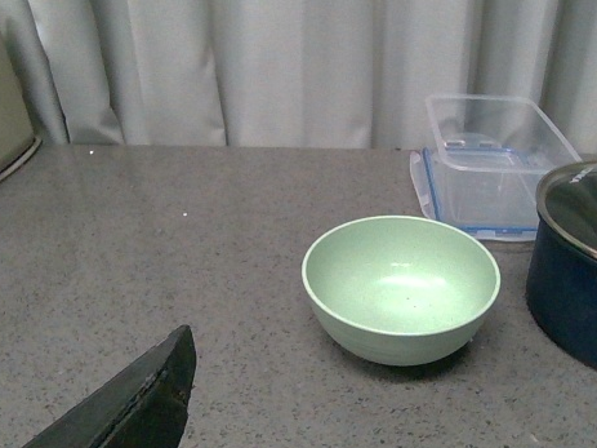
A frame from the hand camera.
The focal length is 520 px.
does the gripper need to shift left to line up with the green bowl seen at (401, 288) -> no
How far is the green bowl from where the picture was taken (meters)? -> 0.42 m
